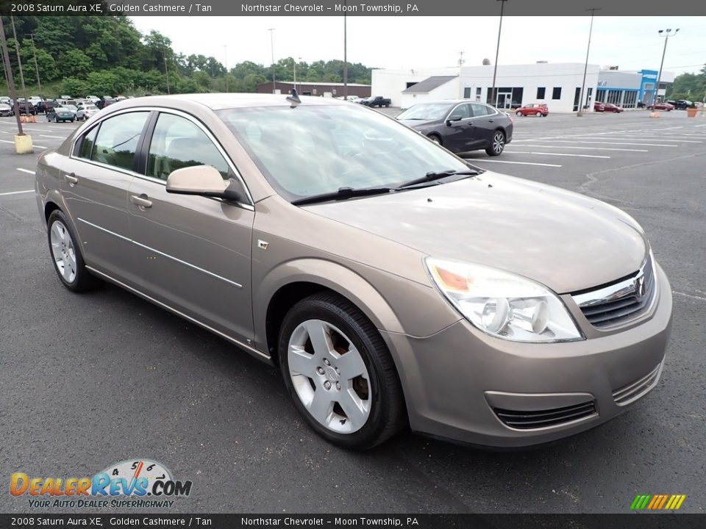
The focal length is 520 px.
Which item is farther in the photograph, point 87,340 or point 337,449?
point 87,340

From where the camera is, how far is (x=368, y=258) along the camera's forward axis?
2180 millimetres

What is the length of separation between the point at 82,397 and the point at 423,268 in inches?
85.2

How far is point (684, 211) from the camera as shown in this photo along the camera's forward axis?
7430 millimetres

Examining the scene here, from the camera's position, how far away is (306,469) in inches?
92.7

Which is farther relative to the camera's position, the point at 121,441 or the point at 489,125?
the point at 489,125

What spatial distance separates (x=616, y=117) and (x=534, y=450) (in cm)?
5255

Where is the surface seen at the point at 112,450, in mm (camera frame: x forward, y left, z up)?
(2496, 1157, -898)

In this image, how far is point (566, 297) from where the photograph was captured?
6.52 feet

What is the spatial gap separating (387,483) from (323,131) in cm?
206

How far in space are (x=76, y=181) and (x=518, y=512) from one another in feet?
12.4

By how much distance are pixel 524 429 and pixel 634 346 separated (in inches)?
22.1

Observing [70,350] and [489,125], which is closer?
[70,350]

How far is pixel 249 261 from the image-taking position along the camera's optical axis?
2648 millimetres

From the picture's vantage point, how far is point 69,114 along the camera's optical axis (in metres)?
41.7

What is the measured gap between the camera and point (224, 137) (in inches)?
113

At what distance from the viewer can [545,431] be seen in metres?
1.98

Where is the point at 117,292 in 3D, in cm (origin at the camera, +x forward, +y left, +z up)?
(453, 206, -25)

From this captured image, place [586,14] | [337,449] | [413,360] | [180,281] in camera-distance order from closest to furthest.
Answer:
[413,360] < [337,449] < [180,281] < [586,14]

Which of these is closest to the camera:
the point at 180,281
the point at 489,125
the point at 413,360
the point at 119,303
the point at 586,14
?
the point at 413,360

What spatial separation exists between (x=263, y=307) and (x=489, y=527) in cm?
141

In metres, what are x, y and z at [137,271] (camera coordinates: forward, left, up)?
(3.52, 1.46, -0.05)

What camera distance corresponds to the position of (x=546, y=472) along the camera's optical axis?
2.31m
